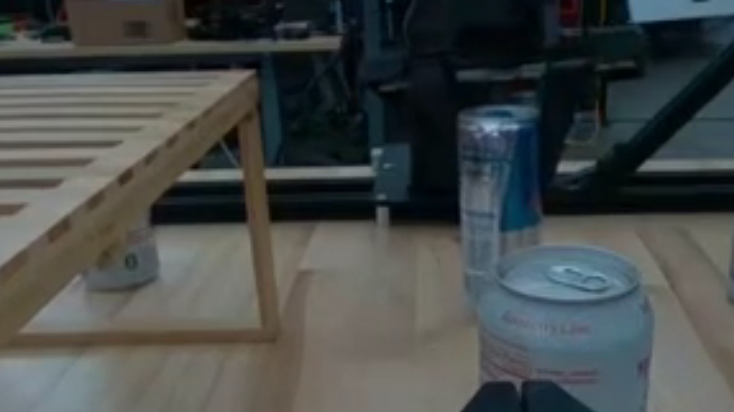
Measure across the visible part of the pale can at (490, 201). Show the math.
Real span: about 5.0 cm
Opposite edges: (462, 202), (541, 200)
Span in pixels = sqrt((541 - 462)^2 + (202 - 200)^2) = 79 px
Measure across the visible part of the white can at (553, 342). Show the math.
Real span: about 6.0 cm
Opposite edges: (482, 342), (650, 342)
Span in pixels = 650 - 482 = 168 px
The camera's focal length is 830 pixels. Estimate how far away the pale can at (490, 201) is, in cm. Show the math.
Depth = focal length * real span / span in pixels = 830 * 5.0 / 79 = 52.5 cm
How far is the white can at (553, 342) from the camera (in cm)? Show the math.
Depth = focal length * real span / span in pixels = 830 * 6.0 / 168 = 29.6 cm
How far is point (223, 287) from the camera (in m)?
0.62
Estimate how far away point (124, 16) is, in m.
2.90
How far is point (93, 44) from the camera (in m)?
2.92
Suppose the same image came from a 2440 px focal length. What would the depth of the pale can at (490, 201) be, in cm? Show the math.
Depth = focal length * real span / span in pixels = 2440 * 5.0 / 79 = 154.4 cm
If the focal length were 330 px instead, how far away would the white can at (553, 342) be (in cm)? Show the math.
Depth = focal length * real span / span in pixels = 330 * 6.0 / 168 = 11.8 cm
